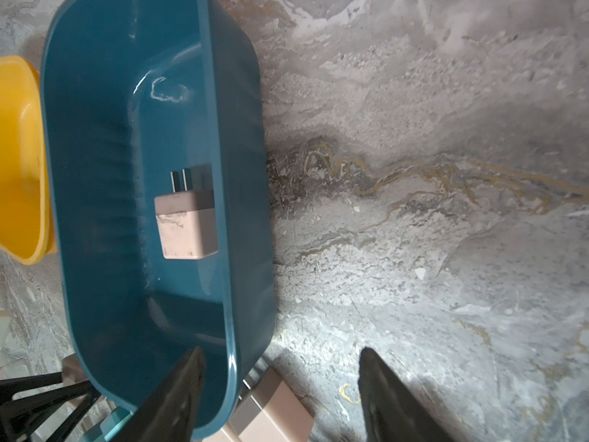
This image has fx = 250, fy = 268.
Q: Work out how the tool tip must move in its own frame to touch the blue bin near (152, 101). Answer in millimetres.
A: left 114; up 78; forward 170
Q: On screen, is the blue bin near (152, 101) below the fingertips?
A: no
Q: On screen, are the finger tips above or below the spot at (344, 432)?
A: above
